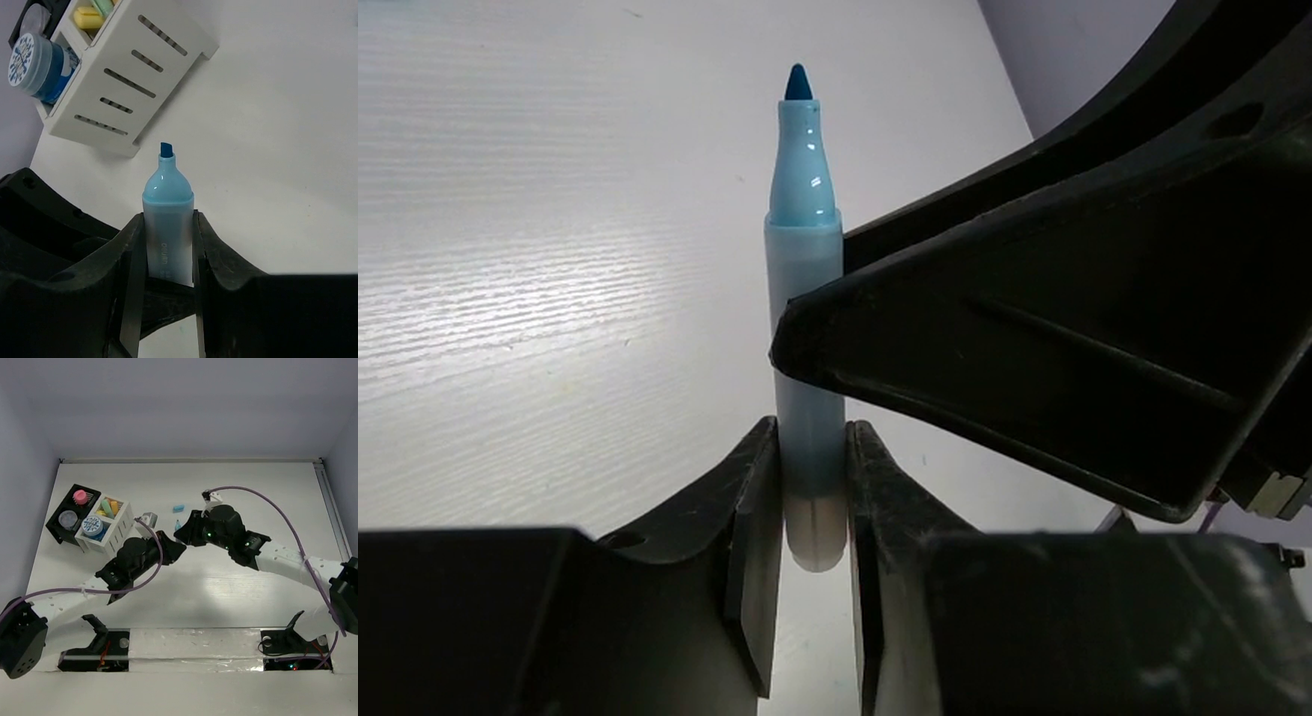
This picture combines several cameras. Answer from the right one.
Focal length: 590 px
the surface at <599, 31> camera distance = 0.31 meters.
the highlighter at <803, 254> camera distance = 0.10 meters.
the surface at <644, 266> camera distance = 0.29 meters.
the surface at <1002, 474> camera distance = 0.45 meters.
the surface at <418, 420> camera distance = 0.22 meters.
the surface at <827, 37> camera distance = 0.45 meters.
